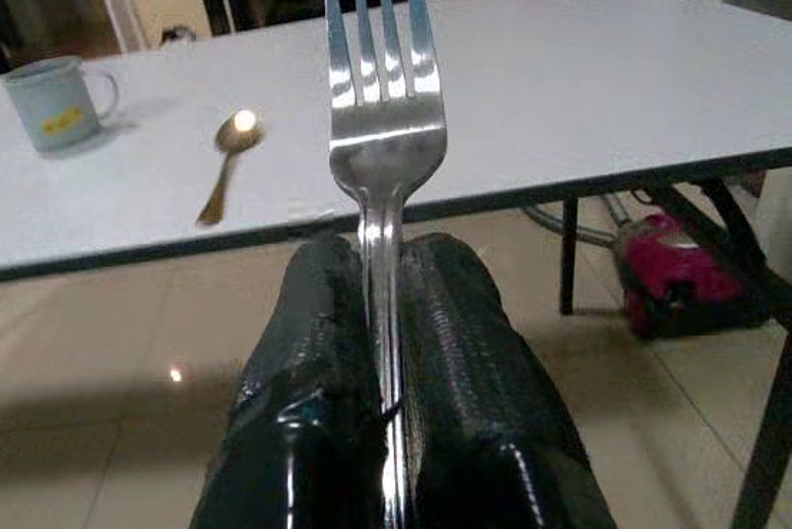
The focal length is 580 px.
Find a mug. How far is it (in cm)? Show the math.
Location: (49, 92)
Edge pixels: (48, 58), (85, 138)
Size in the image = sqrt((85 - 48)^2 + (138 - 58)^2) = 88 px
Real size ≈ 9.6 cm
Depth = focal length * real size / size in the image = 580 * 9.6 / 88 = 63.3 cm
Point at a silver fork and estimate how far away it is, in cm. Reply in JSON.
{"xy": [388, 141], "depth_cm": 12.1}
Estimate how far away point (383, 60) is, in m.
0.135
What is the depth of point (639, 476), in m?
0.922
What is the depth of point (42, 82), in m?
0.608
